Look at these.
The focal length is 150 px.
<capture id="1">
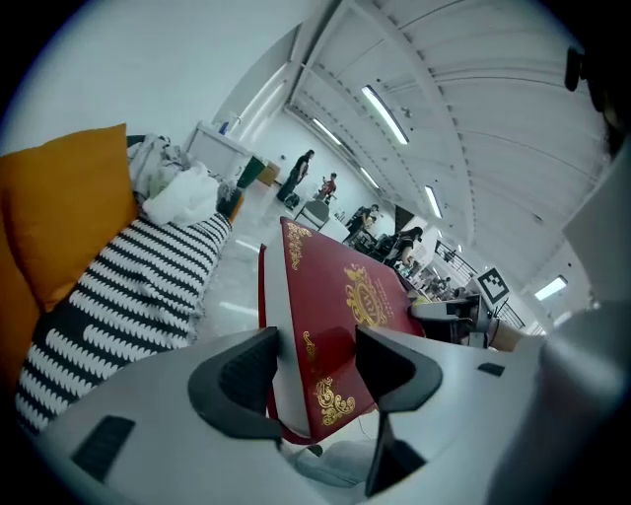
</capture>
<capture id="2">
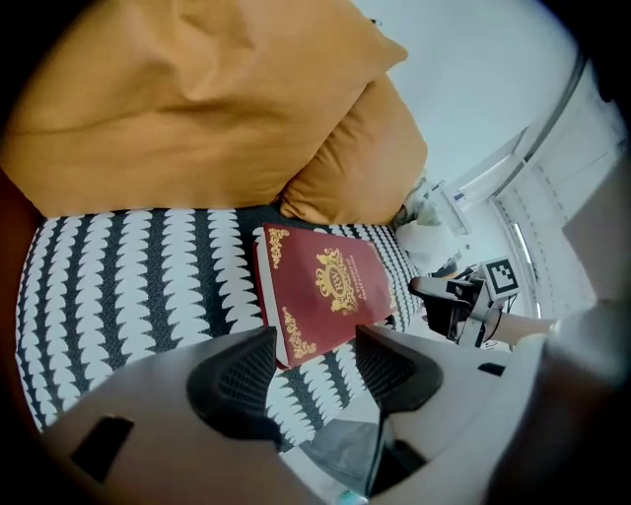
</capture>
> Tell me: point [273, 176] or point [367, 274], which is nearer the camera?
Point [273, 176]
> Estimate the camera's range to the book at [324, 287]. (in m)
0.20 m
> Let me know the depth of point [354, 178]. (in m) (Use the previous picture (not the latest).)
5.25 m
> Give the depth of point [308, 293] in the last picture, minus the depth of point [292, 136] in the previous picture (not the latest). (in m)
-4.05 m
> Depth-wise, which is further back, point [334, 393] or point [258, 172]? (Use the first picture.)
Point [258, 172]
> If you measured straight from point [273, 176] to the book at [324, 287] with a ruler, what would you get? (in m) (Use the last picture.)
0.18 m
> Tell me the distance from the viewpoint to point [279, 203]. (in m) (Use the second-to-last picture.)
3.54 m
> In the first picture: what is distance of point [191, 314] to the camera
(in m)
0.39 m
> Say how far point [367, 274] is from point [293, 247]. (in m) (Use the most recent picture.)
0.16 m
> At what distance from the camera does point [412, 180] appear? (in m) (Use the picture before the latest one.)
3.43 m
